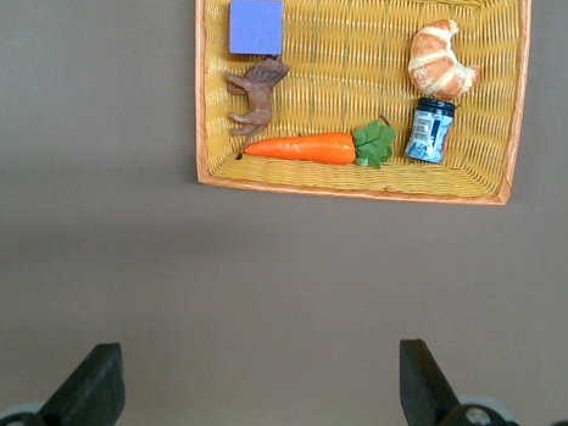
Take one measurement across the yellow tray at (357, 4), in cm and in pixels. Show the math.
True size ≈ 39.6 cm
Edges: (197, 59), (524, 88)
Apparent size = √((524 - 197)² + (88 - 59)²) = 328 px
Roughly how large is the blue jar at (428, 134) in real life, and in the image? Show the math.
True size ≈ 7.8 cm
Edges: (422, 160), (437, 100)
Apparent size = √((437 - 422)² + (160 - 100)²) = 62 px
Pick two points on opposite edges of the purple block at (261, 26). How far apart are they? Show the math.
True size ≈ 6.0 cm
Edges: (229, 26), (282, 26)
Apparent size = 282 - 229 = 53 px
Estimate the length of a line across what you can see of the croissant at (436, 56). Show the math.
True size ≈ 9.2 cm
Edges: (423, 28), (455, 95)
Apparent size = √((455 - 423)² + (95 - 28)²) = 74 px
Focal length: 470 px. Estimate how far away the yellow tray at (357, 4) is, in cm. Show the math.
Distance from the camera = focal length · true size / apparent size = 470 · 39.6 / 328 = 56.7 cm
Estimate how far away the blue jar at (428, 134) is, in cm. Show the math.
Distance from the camera = focal length · true size / apparent size = 470 · 7.8 / 62 = 59.1 cm
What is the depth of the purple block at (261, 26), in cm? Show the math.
Distance from the camera = focal length · true size / apparent size = 470 · 6.0 / 53 = 53.2 cm
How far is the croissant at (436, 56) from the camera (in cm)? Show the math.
Distance from the camera = focal length · true size / apparent size = 470 · 9.2 / 74 = 58.4 cm
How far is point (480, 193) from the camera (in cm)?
60.6
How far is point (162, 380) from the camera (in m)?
0.679
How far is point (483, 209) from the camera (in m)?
0.658
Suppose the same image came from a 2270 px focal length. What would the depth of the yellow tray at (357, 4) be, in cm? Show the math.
Distance from the camera = focal length · true size / apparent size = 2270 · 39.6 / 328 = 274.1 cm
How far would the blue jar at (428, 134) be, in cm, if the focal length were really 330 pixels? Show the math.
Distance from the camera = focal length · true size / apparent size = 330 · 7.8 / 62 = 41.5 cm
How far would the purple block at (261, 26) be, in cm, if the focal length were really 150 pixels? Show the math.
Distance from the camera = focal length · true size / apparent size = 150 · 6.0 / 53 = 17.0 cm
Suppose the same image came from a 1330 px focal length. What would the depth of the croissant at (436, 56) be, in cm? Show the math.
Distance from the camera = focal length · true size / apparent size = 1330 · 9.2 / 74 = 165.4 cm
